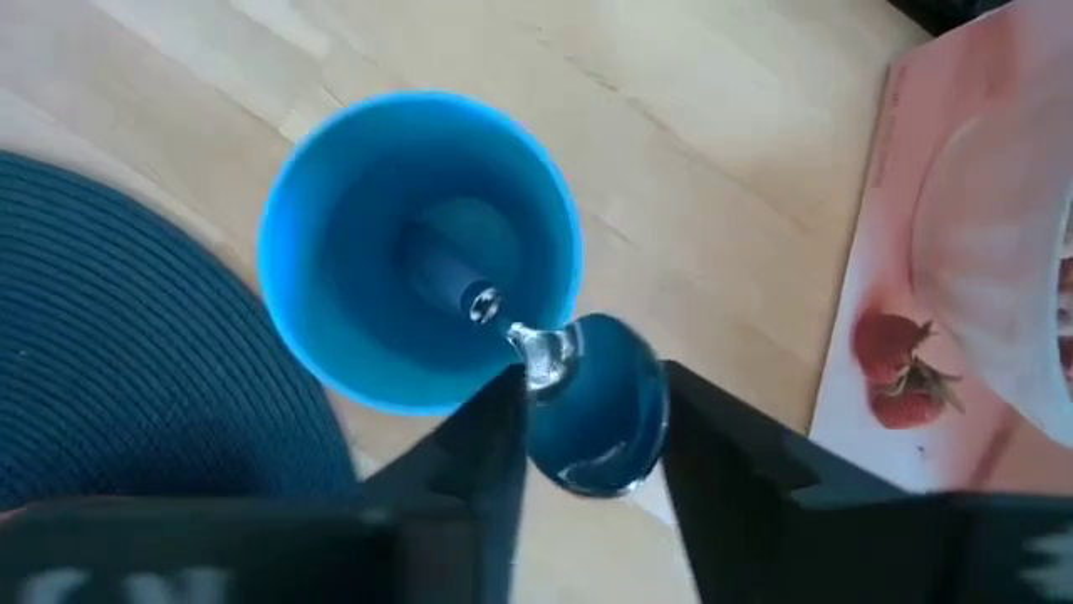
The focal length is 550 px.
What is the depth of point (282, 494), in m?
0.234
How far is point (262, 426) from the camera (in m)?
0.233
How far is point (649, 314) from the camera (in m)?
0.236
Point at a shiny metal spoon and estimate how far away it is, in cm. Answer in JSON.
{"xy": [594, 369], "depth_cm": 10.1}
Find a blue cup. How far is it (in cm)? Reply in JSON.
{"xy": [423, 158], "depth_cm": 17.2}
